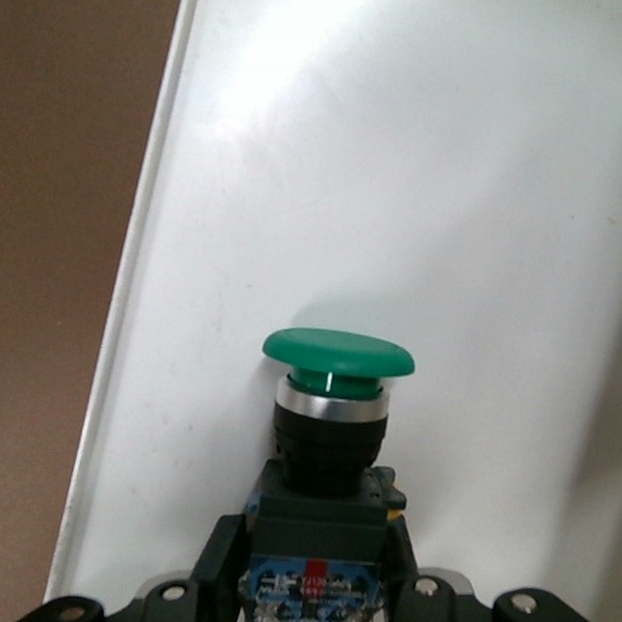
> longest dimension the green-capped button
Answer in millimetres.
About 35 millimetres
